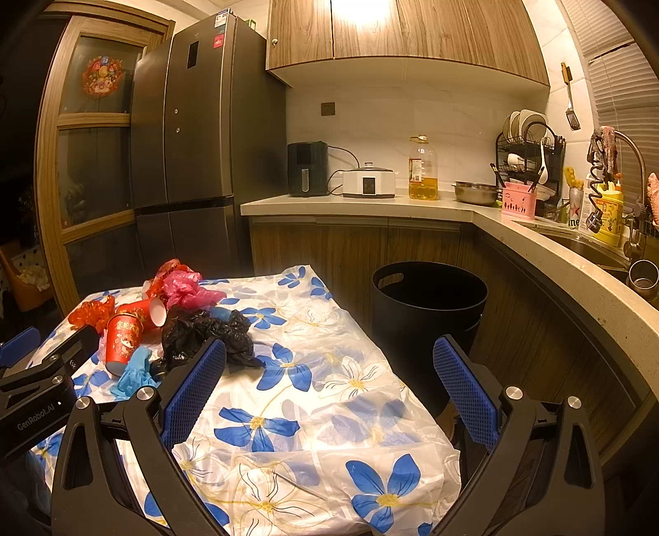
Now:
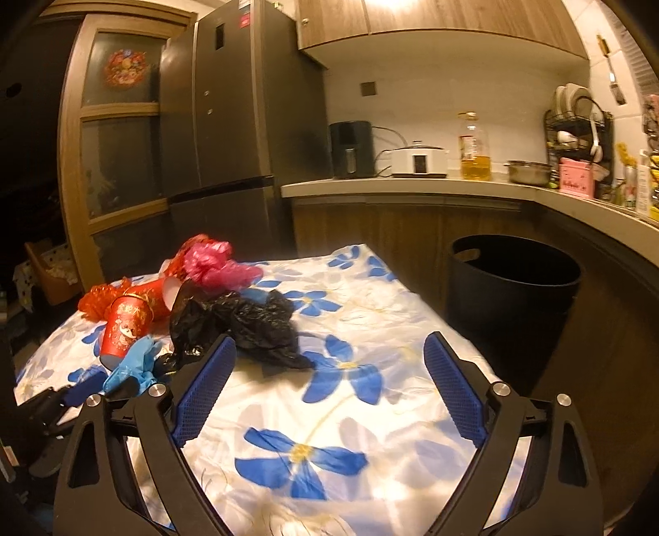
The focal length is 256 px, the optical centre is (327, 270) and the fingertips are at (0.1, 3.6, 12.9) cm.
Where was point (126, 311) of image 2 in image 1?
[124, 327]
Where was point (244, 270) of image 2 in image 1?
[212, 295]
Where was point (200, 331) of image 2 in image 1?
[184, 341]
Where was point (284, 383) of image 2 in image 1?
[244, 377]
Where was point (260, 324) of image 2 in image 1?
[227, 337]
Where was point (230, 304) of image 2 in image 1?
[205, 322]
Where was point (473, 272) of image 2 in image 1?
[385, 298]
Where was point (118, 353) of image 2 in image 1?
[121, 360]
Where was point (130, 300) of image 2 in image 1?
[126, 318]
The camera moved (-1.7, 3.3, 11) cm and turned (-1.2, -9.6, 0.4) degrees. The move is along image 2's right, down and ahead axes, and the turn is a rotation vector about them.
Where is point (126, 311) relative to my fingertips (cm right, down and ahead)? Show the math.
Match in image 1: (124, 327)
Lens distortion: too large to triangulate
Estimated depth ≈ 23.2 cm
Right of the camera ≈ -24.1 cm
Down from the camera ≈ 5.0 cm
Offset = (right, down, depth) - fingertips = (-24.1, 5.0, 23.2) - (0.1, 3.6, 12.9) = (-24.2, 1.4, 10.3) cm
Between the fingers? no
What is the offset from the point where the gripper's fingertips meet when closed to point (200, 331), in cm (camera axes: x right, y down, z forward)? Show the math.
Match in image 1: (184, 341)
Lens distortion: too large to triangulate
Estimated depth ≈ 23.2 cm
Right of the camera ≈ -12.9 cm
Down from the camera ≈ 6.2 cm
Offset = (right, down, depth) - fingertips = (-12.9, 6.2, 23.2) - (0.1, 3.6, 12.9) = (-13.0, 2.6, 10.3) cm
Between the fingers? no
